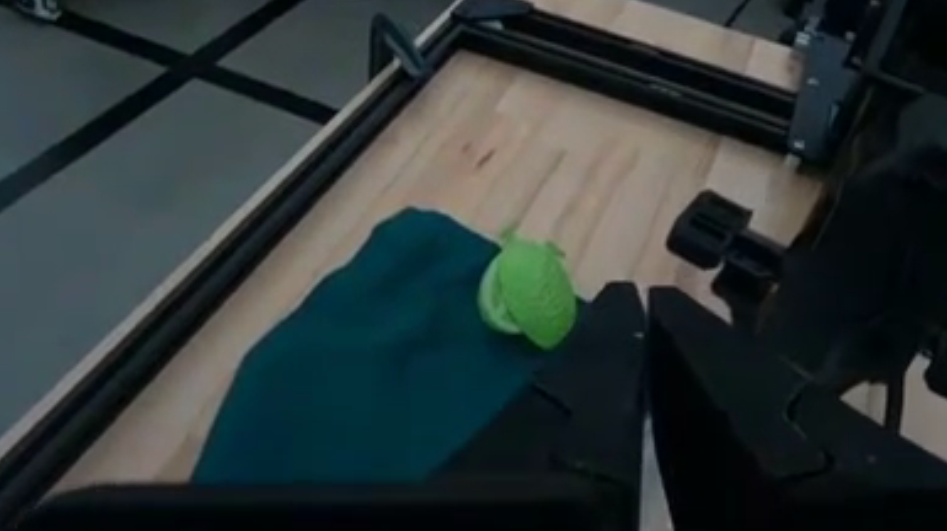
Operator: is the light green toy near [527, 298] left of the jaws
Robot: Yes
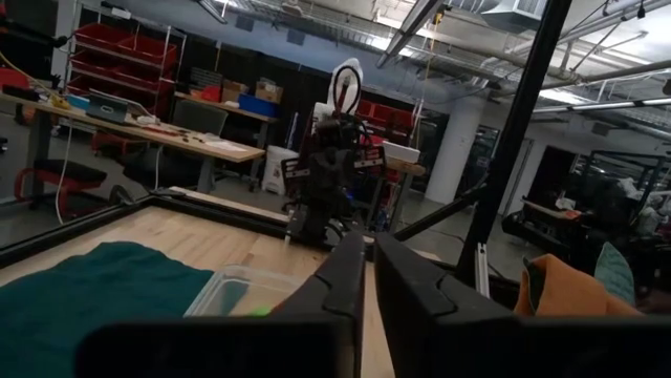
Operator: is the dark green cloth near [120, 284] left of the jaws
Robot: Yes
